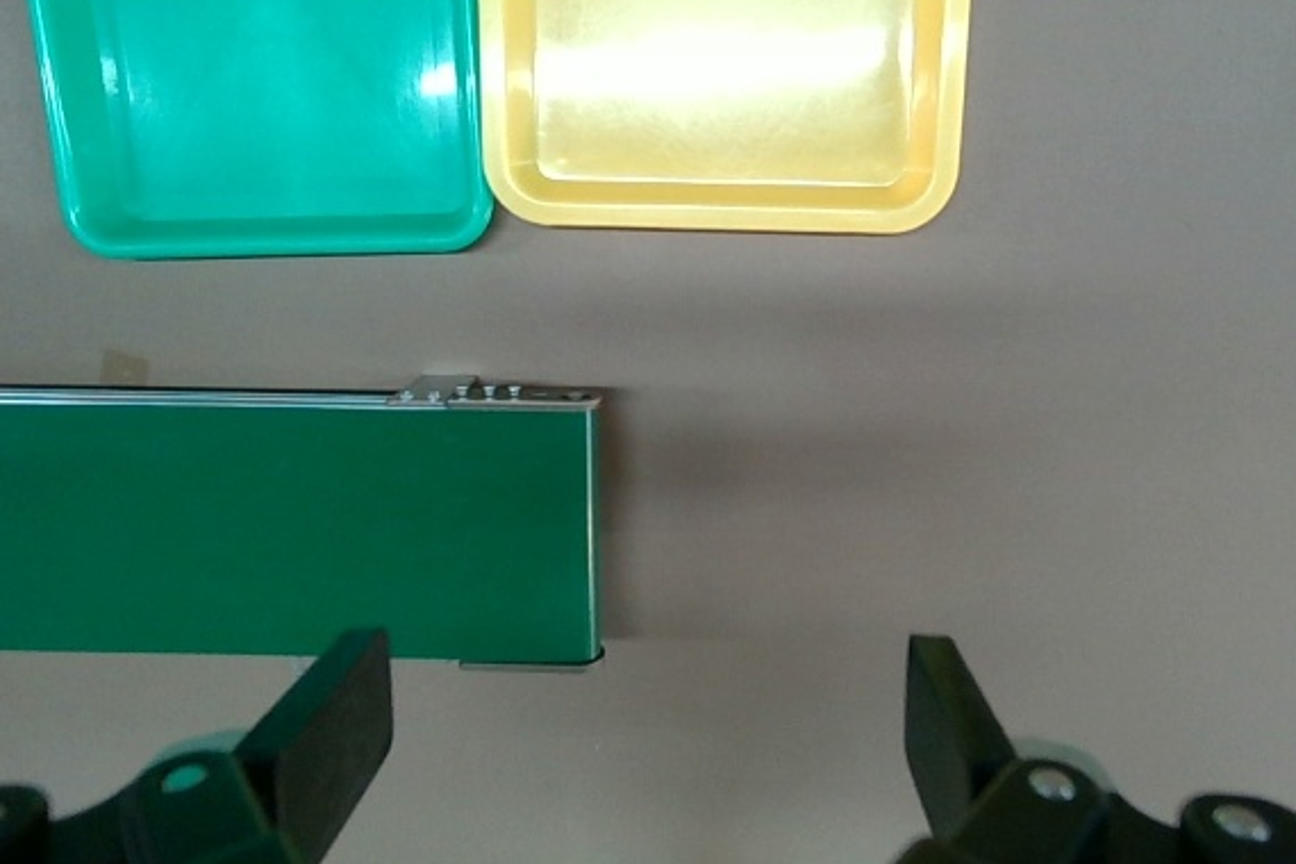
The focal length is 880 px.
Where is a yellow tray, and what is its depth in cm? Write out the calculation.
Location: (730, 14)
Edge pixels: (483, 10), (969, 10)
Size in pixels = 969 - 483 = 486 px
Actual size ≈ 26.3 cm
Distance from the camera = focal length × actual size / size in pixels = 880 × 26.3 / 486 = 47.6 cm
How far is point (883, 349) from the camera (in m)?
0.534
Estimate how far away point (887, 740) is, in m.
0.585
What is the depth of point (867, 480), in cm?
55.1
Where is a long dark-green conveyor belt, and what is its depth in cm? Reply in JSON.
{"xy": [289, 524], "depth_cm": 49.1}
